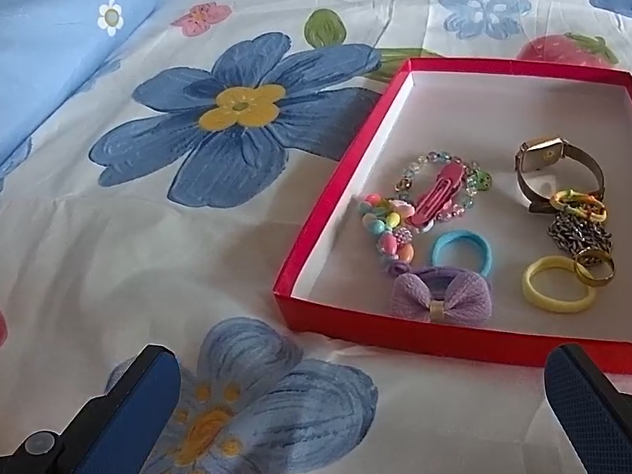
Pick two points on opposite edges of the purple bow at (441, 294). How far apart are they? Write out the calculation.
Actual size ≈ 4.8 cm
Edges: (392, 290), (491, 299)
Size in the image = sqrt((491 - 392)^2 + (299 - 290)^2) = 99 px
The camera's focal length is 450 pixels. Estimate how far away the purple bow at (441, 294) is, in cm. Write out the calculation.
Depth = focal length * actual size / size in the image = 450 * 4.8 / 99 = 21.8 cm
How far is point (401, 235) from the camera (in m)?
0.253
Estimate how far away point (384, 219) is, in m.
0.260
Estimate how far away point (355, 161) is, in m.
0.302
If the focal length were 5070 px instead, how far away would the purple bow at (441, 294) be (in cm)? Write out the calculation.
Depth = focal length * actual size / size in the image = 5070 * 4.8 / 99 = 245.8 cm
